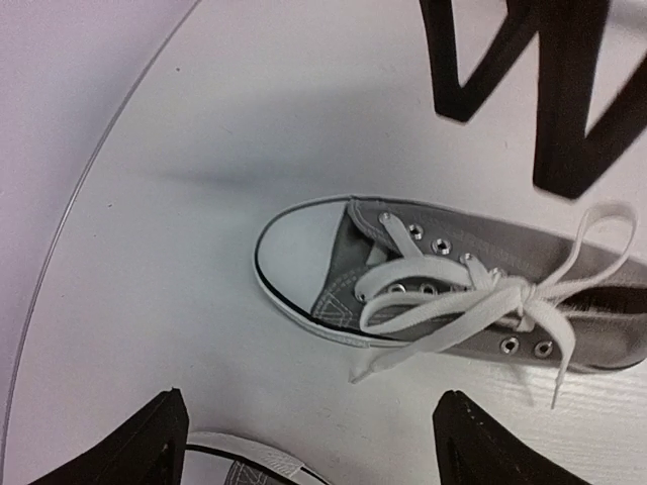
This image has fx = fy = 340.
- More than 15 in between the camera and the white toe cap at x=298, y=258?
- No
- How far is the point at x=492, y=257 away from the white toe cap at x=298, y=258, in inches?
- 4.0 in
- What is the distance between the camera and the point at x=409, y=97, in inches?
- 10.1 in
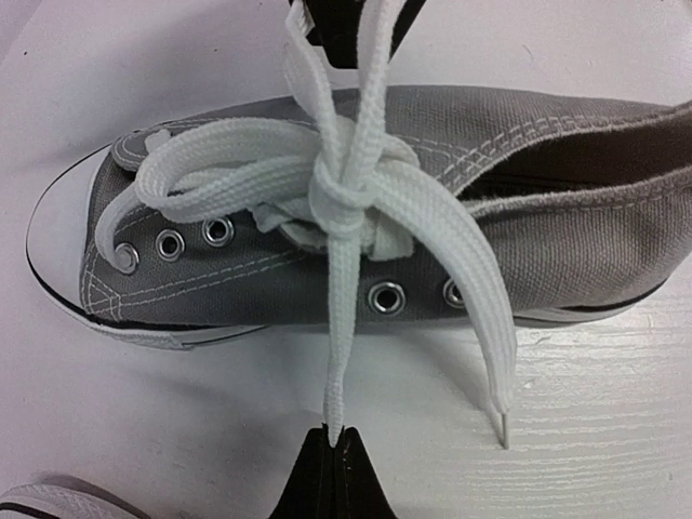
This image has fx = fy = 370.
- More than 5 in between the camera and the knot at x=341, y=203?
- No
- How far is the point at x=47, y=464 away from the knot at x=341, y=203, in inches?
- 8.5 in
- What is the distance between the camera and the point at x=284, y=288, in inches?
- 3.6 in
